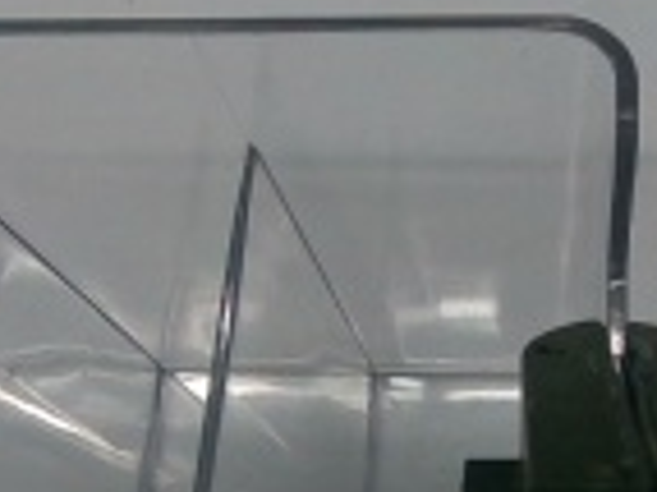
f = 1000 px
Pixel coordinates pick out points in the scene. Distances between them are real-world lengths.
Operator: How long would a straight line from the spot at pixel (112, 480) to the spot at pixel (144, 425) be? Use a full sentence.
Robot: The Euclidean distance from the spot at pixel (112, 480) to the spot at pixel (144, 425) measures 12 mm.
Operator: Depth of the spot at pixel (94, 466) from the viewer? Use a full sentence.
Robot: Along the camera's viewing axis, the spot at pixel (94, 466) is 198 mm out.
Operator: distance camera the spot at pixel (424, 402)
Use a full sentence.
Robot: The image puts the spot at pixel (424, 402) at a depth of 190 mm.
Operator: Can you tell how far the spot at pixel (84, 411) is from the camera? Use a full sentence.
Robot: The depth at the spot at pixel (84, 411) is 204 mm.
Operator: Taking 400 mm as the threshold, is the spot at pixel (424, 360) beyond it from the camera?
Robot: no
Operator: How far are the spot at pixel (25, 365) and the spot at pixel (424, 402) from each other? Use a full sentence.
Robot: The spot at pixel (424, 402) lies at a distance from the spot at pixel (25, 365) of about 79 mm.
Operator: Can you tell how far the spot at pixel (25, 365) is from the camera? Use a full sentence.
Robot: By my estimate, the spot at pixel (25, 365) is 210 mm from the camera.
